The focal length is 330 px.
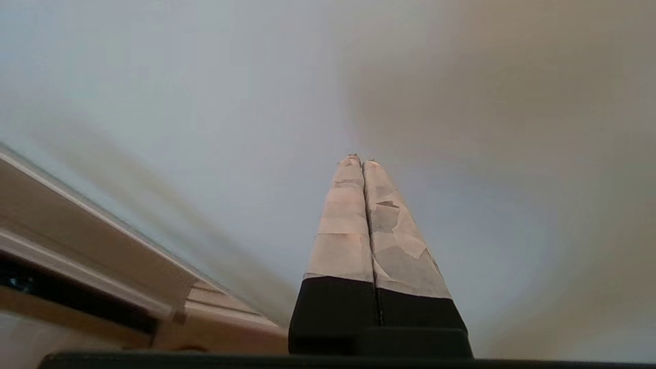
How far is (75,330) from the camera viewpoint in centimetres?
87.3

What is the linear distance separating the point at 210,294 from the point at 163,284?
156 millimetres

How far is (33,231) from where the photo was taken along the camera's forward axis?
700mm

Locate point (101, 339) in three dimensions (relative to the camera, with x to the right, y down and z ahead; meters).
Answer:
(-0.645, 0.433, 0.931)

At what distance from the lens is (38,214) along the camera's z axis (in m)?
0.708

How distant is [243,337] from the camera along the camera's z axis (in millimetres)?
1023

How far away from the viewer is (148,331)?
3.564 ft

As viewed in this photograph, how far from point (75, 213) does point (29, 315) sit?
0.272 meters

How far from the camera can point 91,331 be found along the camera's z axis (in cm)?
91.0

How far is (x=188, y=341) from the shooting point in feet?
3.427

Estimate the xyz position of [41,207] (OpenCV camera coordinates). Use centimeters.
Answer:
(-62.4, 4.6, 71.3)

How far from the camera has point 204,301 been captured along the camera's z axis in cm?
106.1

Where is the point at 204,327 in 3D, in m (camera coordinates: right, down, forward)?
(-0.400, 0.453, 1.056)

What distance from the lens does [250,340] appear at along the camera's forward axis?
3.319ft
